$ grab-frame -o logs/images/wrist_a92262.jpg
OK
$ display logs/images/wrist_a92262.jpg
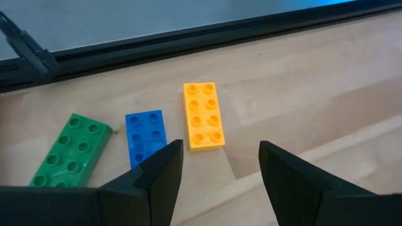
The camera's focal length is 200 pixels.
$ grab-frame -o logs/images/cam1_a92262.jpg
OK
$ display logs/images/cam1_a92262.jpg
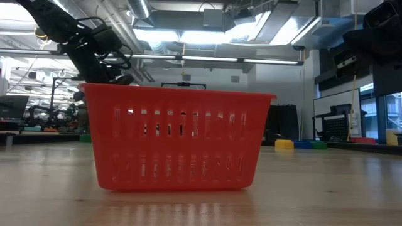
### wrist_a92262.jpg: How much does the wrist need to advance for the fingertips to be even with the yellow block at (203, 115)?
83 mm

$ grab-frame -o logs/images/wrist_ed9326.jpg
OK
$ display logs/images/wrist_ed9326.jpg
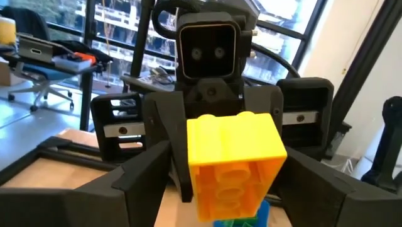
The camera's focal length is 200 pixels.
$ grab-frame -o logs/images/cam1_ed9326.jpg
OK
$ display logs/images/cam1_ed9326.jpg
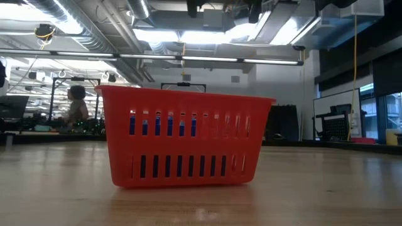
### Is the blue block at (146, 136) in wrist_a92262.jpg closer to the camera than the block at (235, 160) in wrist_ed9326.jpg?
no

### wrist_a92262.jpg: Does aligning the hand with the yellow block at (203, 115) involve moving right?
no

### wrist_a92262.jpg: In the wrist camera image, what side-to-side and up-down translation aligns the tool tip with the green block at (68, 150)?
left 117 mm, down 26 mm

